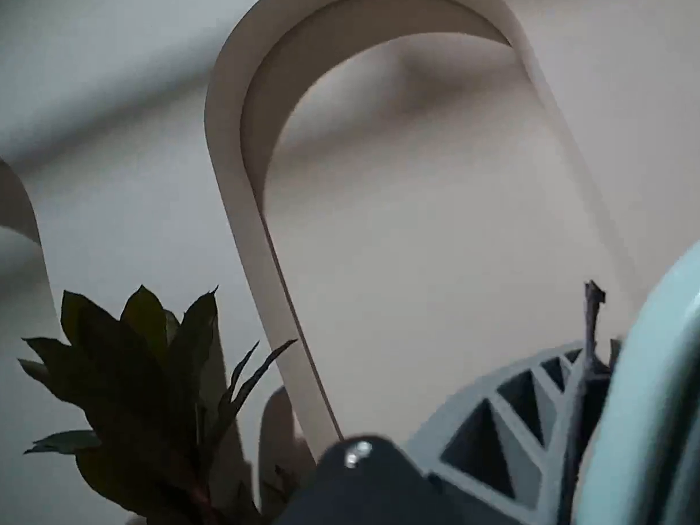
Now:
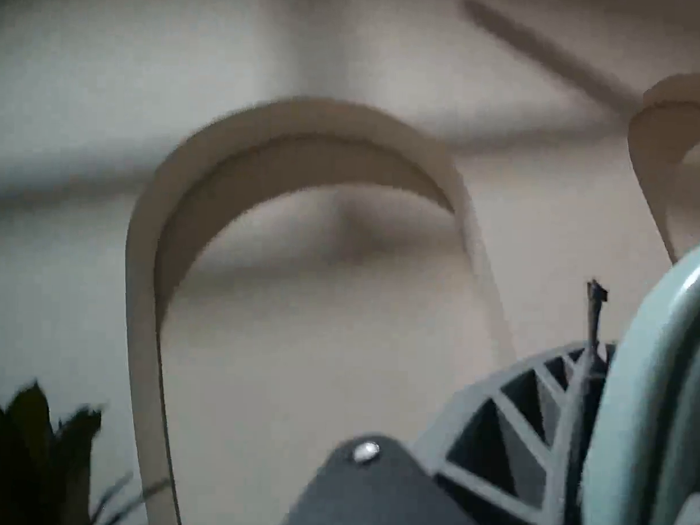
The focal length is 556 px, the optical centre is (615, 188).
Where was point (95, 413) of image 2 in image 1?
[210, 297]
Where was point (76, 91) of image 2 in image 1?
[121, 11]
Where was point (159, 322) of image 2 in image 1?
[259, 199]
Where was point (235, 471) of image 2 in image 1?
[358, 319]
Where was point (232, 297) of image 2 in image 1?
[321, 166]
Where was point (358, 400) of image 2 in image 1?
[456, 237]
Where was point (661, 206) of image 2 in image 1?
out of view
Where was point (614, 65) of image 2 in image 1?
out of view
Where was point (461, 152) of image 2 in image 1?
out of view
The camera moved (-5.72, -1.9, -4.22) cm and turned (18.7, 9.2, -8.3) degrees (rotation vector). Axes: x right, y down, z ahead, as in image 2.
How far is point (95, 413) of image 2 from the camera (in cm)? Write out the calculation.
Match in image 1: (210, 297)
Lens distortion: too large to triangulate
Estimated depth ≈ 73.8 cm
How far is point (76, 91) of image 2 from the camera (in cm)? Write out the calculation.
Match in image 1: (121, 11)
Lens distortion: too large to triangulate
Estimated depth ≈ 116.5 cm
